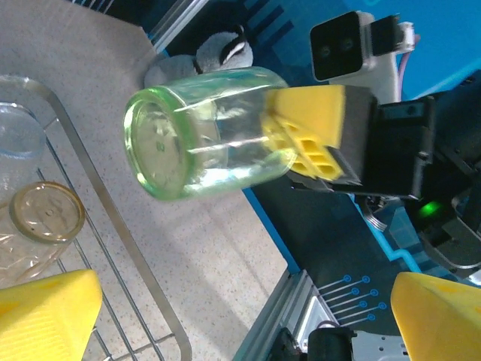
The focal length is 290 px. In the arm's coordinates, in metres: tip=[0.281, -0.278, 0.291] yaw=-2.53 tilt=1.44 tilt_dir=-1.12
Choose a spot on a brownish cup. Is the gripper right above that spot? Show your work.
Brownish cup: pixel (49, 214)
Spot straight below the gripper: below the image
Gap right in the image ≈ -0.042 m
Gap up in the image ≈ 0.111 m
Image right, in the arm's axes = (cos(yaw), sin(yaw)) = (cos(-2.53), sin(-2.53)) = (-0.819, -0.574)
Image up, in the arm's axes = (-sin(yaw), cos(yaw)) = (0.574, -0.819)
Move = gap right × image right + gap up × image up = -0.042 × (-0.819, -0.574) + 0.111 × (0.574, -0.819) = (0.098, -0.067) m
Target = tip + move = (0.281, -0.278) + (0.098, -0.067) = (0.379, -0.345) m
Length of the move = √(0.098² + (-0.067)²) = 0.119 m
Lined up (within 0.02 m)? 0.119 ≥ 0.02, so no
